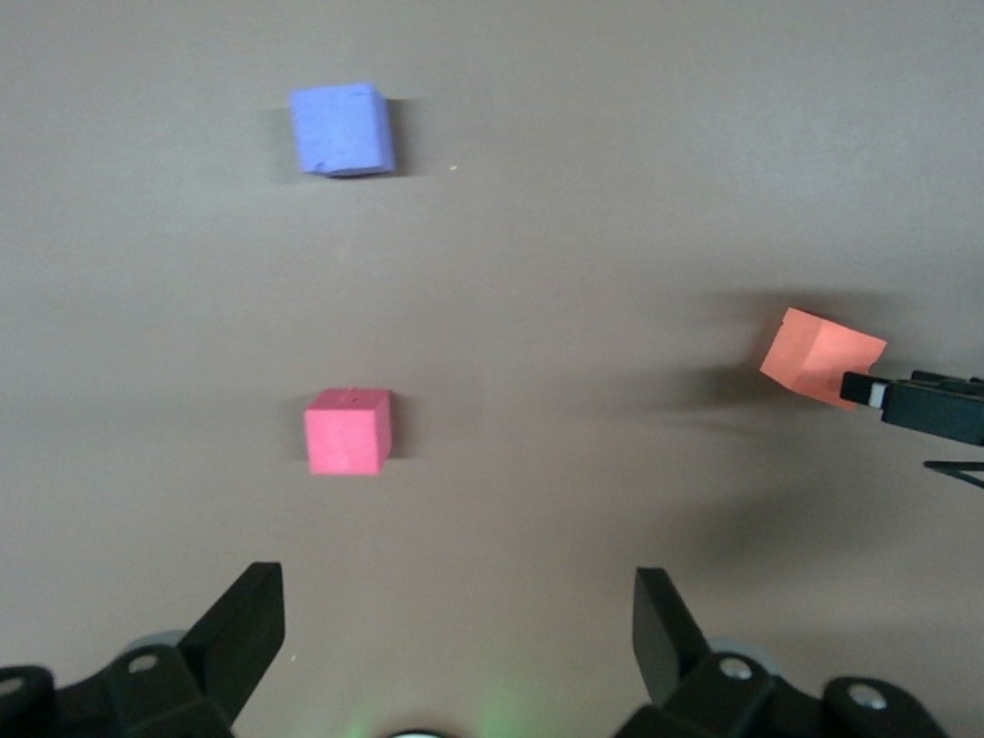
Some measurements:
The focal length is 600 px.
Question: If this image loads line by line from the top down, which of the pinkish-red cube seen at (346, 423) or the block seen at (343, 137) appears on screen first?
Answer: the block

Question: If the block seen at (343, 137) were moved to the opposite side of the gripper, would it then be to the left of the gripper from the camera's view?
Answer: no

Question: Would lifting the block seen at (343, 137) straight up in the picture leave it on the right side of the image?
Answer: no

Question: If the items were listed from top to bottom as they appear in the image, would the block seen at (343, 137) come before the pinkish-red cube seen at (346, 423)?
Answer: yes

